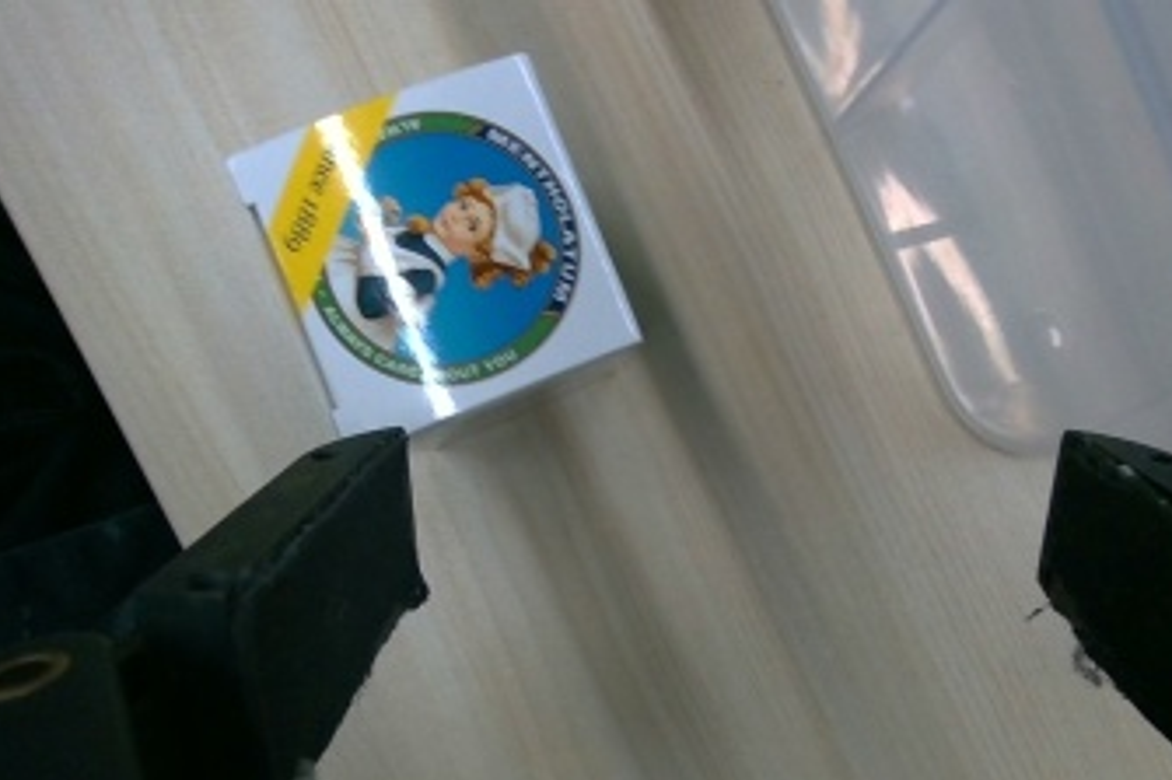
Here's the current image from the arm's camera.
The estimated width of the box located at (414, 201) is 4.2 cm.
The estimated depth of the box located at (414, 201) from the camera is 10.3 cm.
